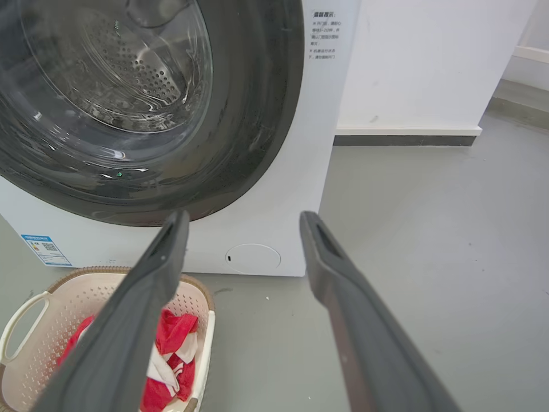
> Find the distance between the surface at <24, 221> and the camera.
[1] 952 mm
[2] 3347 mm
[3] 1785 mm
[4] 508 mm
[4] 508 mm
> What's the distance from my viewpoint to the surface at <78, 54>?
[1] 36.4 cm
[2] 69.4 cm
[1] 36.4 cm
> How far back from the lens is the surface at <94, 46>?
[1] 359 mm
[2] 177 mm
[1] 359 mm
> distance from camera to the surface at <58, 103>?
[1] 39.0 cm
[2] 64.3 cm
[1] 39.0 cm
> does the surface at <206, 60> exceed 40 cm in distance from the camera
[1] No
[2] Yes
[1] No
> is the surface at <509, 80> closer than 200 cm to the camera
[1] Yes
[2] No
[1] Yes
